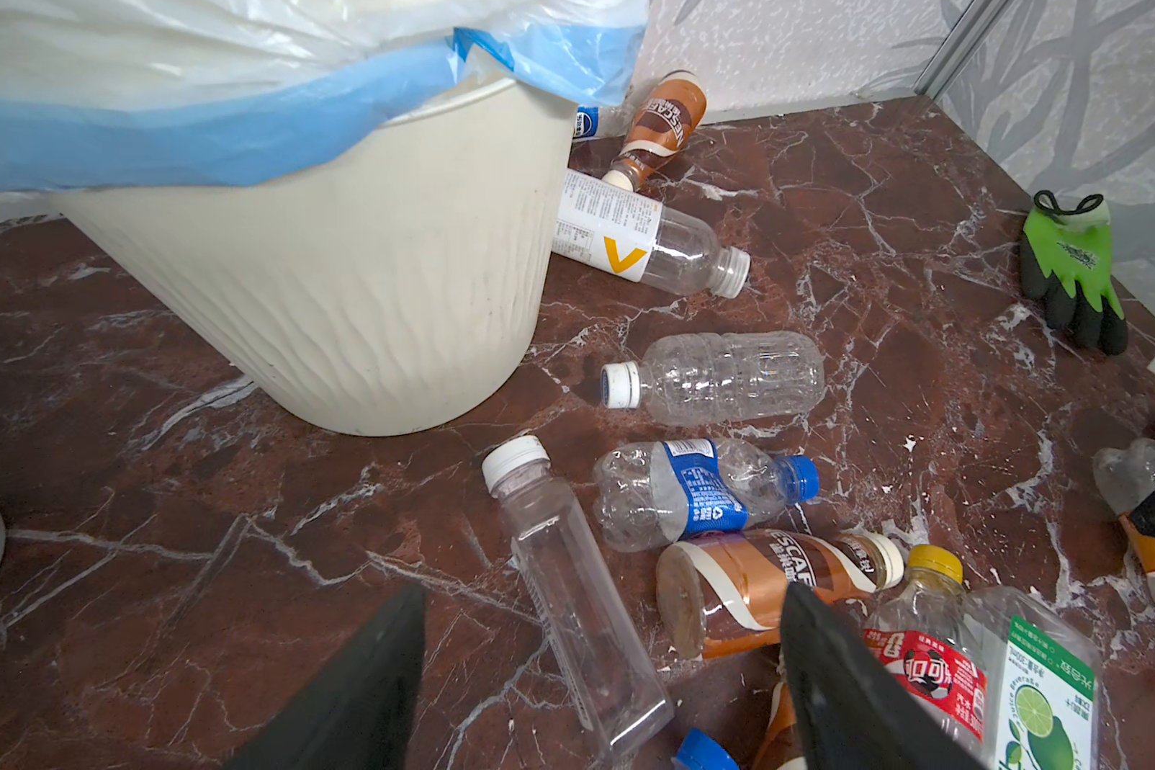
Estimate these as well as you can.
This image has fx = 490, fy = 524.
Question: what is distance of the blue-capped bottle at column 679, row 489 to the camera
[A] 30.6 cm [B] 19.9 cm
Answer: [A] 30.6 cm

Question: What's the physical length of the blue-capped bottle at column 679, row 489?
[A] 8.4 cm [B] 15.9 cm
Answer: [B] 15.9 cm

